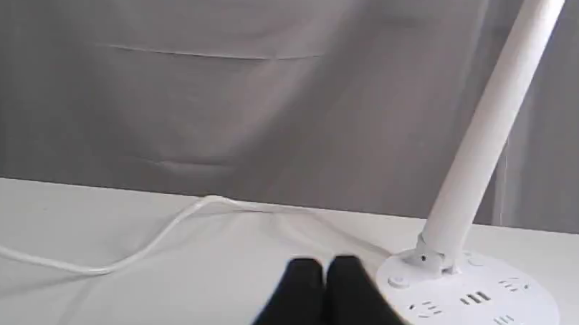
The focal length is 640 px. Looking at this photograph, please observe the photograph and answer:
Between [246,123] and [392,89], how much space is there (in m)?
0.340

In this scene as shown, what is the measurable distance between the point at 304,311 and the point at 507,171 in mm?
1444

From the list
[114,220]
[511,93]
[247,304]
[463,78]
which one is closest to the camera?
[511,93]

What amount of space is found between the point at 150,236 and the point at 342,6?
89.7cm

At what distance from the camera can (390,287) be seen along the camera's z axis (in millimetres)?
511

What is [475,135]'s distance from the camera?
475 mm

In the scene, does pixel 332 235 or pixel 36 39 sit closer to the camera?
pixel 332 235

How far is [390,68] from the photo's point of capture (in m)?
1.402

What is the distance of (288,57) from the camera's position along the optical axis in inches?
56.14

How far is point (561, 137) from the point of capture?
1408 millimetres

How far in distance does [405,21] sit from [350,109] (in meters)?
0.228

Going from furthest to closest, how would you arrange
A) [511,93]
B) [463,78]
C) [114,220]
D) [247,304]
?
[463,78] → [114,220] → [247,304] → [511,93]

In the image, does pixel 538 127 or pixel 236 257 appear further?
pixel 538 127

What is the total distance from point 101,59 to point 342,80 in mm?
543

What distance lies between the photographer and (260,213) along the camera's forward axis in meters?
0.685

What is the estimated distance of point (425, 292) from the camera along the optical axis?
1.662 ft

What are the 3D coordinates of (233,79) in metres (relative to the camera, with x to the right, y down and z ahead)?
(-0.125, -0.187, 1.455)

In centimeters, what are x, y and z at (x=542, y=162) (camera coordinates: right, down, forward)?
(56.8, -0.1, 143.4)

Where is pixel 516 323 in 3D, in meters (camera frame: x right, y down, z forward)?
(0.168, 0.119, 0.475)

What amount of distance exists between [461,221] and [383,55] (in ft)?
3.079

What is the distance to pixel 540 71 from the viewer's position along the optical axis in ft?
4.502

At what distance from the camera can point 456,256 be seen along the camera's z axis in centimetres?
52.7
